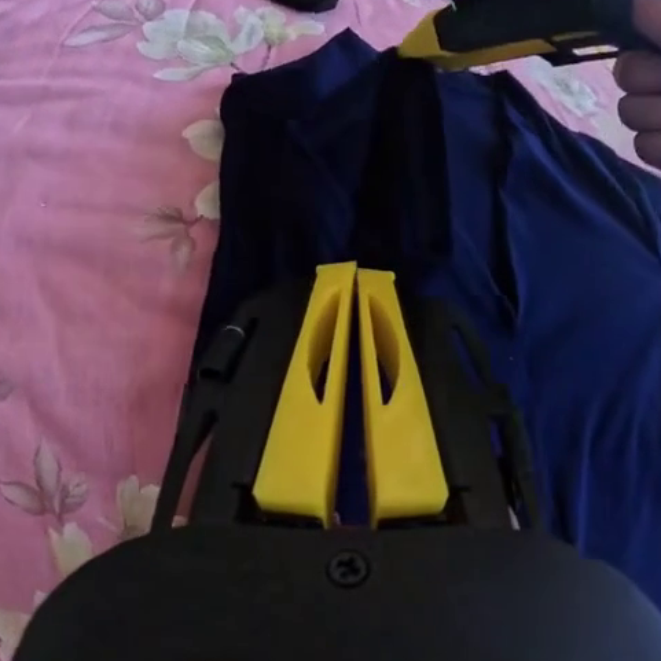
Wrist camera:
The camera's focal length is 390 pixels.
Q: In terms of depth, which comes first from the camera: point (103,510) or point (630,259)?
A: Point (103,510) is the nearer one.
Q: Given point (241,432) and point (653,326), return the one closer to the camera.
A: That's point (241,432).
Q: What's the z-distance of point (573,175) from the camera? A rough figure will do.
A: Roughly 31 cm.
Q: Work out how far point (131,10) is from the camera's viewpoint. A rough figure will do.
A: 26 cm from the camera.
Q: What's the depth to point (209,101)? A rough figure will do.
A: It's 25 cm away.
Q: If I drew a straight line from point (131,10) to point (630,259), how long would it be? A rough figure will do.
A: My estimate is 54 cm.
